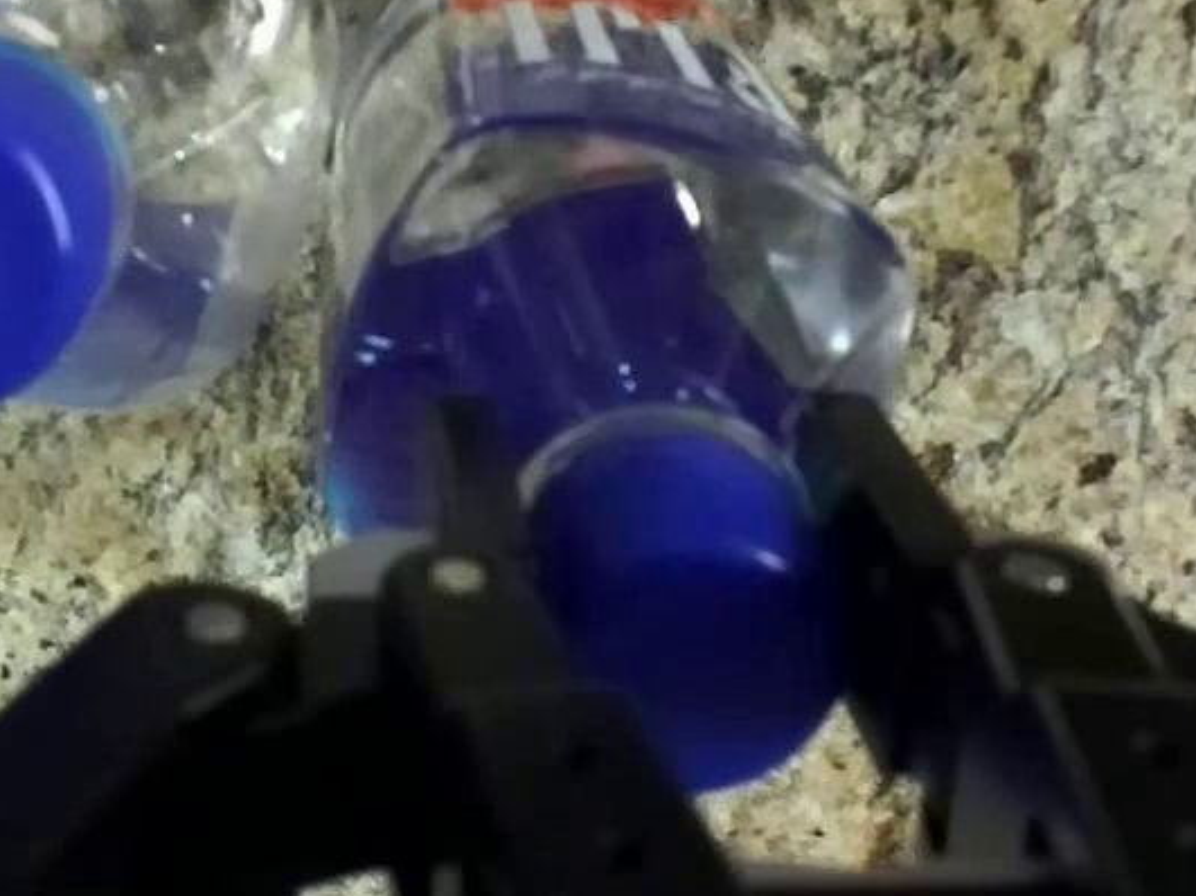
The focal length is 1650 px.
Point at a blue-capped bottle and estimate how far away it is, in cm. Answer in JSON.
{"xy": [618, 264], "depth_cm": 17.3}
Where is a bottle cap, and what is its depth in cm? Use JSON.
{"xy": [670, 516], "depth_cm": 14.6}
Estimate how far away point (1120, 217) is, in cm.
31.9
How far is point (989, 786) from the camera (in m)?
0.12
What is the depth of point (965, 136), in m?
0.31
